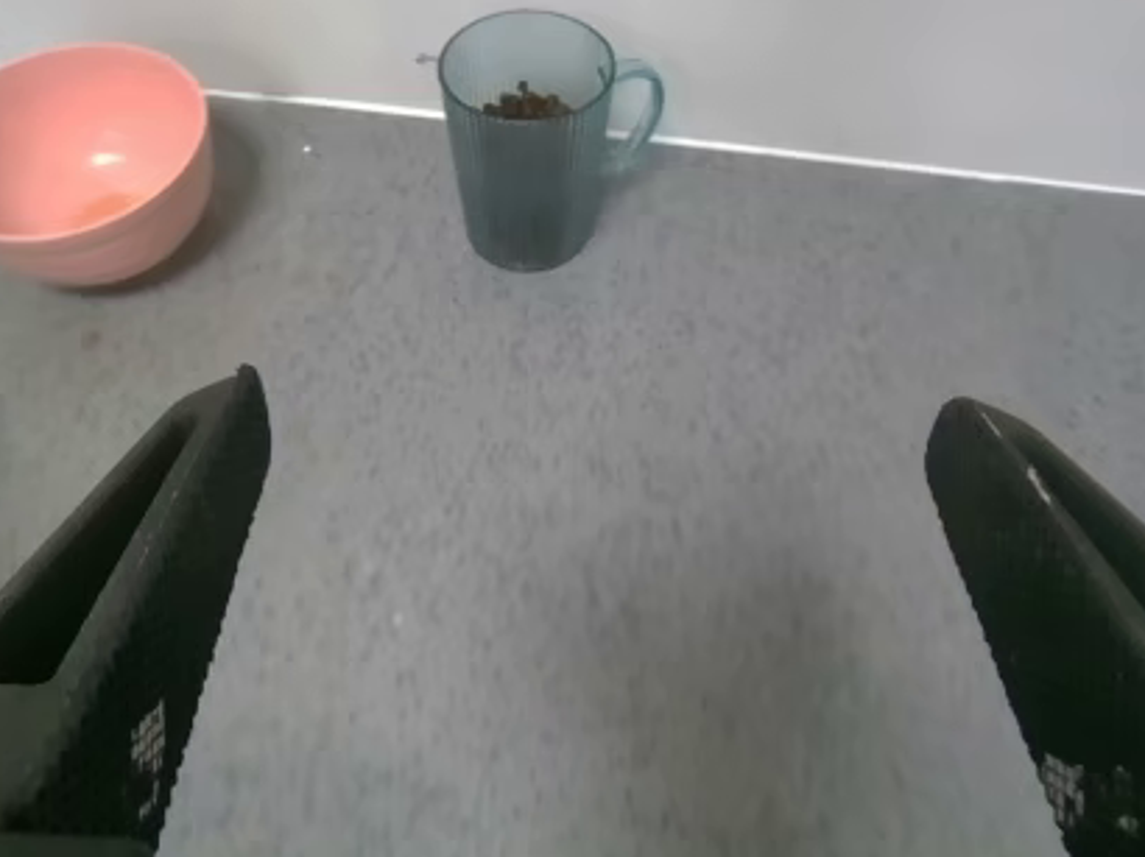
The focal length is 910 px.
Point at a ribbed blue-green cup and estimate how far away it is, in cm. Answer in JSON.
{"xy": [537, 166], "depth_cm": 43.4}
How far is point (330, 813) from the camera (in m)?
0.360
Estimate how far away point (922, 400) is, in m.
0.460
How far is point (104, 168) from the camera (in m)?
0.518
